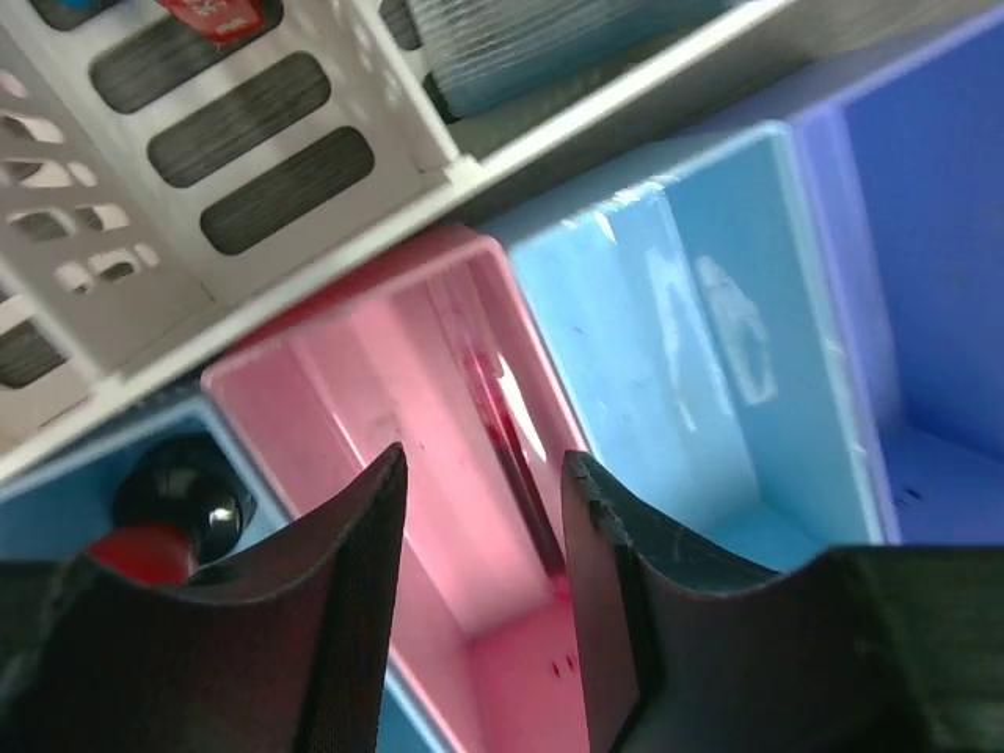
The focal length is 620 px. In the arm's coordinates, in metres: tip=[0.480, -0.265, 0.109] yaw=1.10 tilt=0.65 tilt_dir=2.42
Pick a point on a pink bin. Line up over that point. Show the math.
Pink bin: pixel (413, 352)
Where the gripper would land: (452, 381)
Offset right in the picture: about -0.013 m
Offset up in the picture: about 0.011 m
Picture right, in the arm's axes = (cos(yaw), sin(yaw)) = (cos(1.10), sin(1.10)) = (0.454, 0.891)
Picture up, in the arm's axes = (-sin(yaw), cos(yaw)) = (-0.891, 0.454)
Move = offset right * picture right + offset up * picture up = -0.013 * (0.454, 0.891) + 0.011 * (-0.891, 0.454) = (-0.016, -0.007) m
Target = tip + move = (0.480, -0.265) + (-0.016, -0.007) = (0.464, -0.272) m
Length of the move = sqrt((-0.016)^2 + (-0.007)^2) = 0.017 m
Lined up before the move (within 0.02 m)? 0.017 < 0.02, so yes
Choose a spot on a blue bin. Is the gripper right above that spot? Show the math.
Blue bin: pixel (57, 505)
Where the gripper would land: (452, 381)
Offset right in the picture: about -0.112 m
Offset up in the picture: about -0.020 m
Picture right, in the arm's axes = (cos(yaw), sin(yaw)) = (cos(1.10), sin(1.10)) = (0.454, 0.891)
Picture up, in the arm's axes = (-sin(yaw), cos(yaw)) = (-0.891, 0.454)
Move = offset right * picture right + offset up * picture up = -0.112 * (0.454, 0.891) + (-0.020) * (-0.891, 0.454) = (-0.033, -0.109) m
Target = tip + move = (0.480, -0.265) + (-0.033, -0.109) = (0.447, -0.374) m
Length of the move = sqrt((-0.033)^2 + (-0.109)^2) = 0.114 m
Lined up (within 0.02 m)? 0.114 >= 0.02, so no
